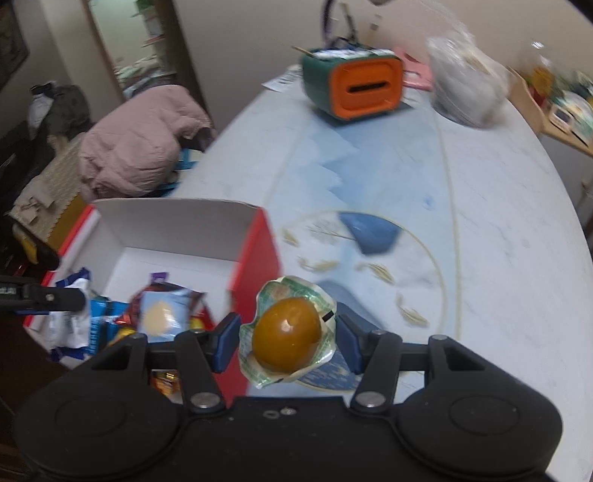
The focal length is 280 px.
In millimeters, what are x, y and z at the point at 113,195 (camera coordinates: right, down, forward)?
(-681, -180, 878)

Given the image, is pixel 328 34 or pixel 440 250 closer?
pixel 440 250

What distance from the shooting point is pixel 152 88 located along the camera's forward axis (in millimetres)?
847

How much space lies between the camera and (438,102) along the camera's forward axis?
55.9cm

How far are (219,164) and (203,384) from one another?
0.500 metres

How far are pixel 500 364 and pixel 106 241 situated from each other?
565 mm

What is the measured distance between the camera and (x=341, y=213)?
39.9 centimetres

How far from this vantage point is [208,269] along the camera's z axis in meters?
0.361

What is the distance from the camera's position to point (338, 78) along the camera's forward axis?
1.501 ft

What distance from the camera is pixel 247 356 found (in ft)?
0.432

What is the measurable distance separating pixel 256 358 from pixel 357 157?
0.422 meters

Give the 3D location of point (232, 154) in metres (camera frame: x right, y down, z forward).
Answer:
(-0.126, -0.171, 0.526)

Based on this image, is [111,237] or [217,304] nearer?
[217,304]

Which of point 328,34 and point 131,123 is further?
point 131,123

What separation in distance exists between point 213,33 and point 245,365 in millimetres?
1205

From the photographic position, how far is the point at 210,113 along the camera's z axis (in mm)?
1213

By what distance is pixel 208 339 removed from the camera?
0.324ft
